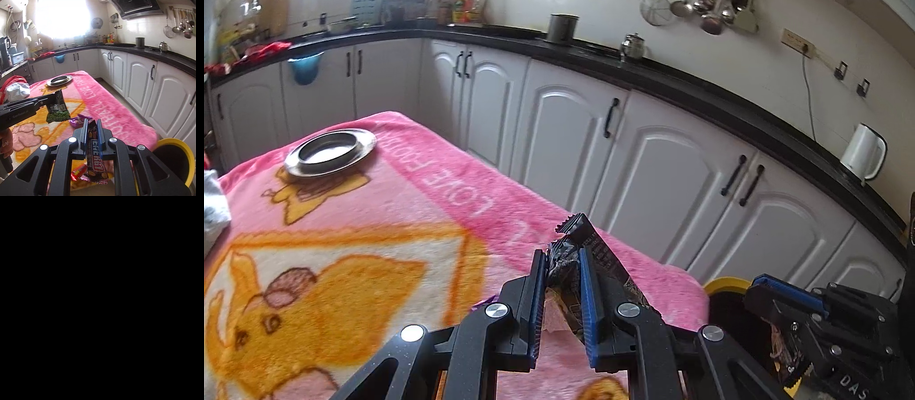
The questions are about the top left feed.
> how much further is the red wrapper at (78, 172) than the brown energy bar wrapper at (95, 163) from the cam
Roughly is fine. Tell me briefly.
About 8 centimetres.
> please estimate depth for point (64, 87)
Roughly is fine. Tell me briefly.
Somewhere near 56 centimetres.
> From the camera, how far is point (95, 57)? Roughly is fine. Answer in a sentence.
Point (95, 57) sits about 158 centimetres away.
> So how far away from us is point (67, 85) in this picture? Roughly is fine. Tell me briefly.
Approximately 57 centimetres.
> Please tell me the depth of the purple wrapper at (78, 119) as seen from the camera. Roughly is fine. Tell me briefly.
Close to 31 centimetres.
> Tell me whether point (150, 108) is closer to the camera than point (145, 145). (Y/N)
N
